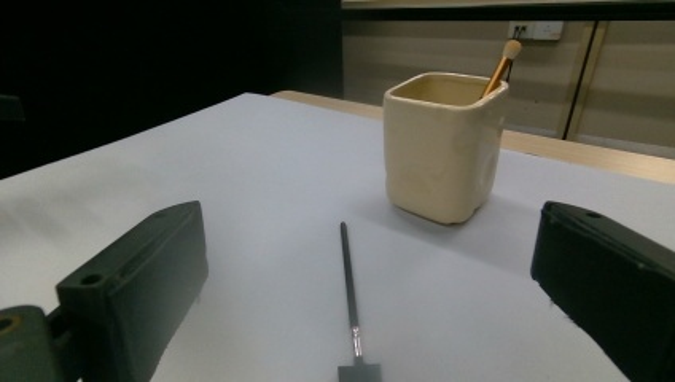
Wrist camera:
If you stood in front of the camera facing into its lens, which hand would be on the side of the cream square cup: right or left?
Left
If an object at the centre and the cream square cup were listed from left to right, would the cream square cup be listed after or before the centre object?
After
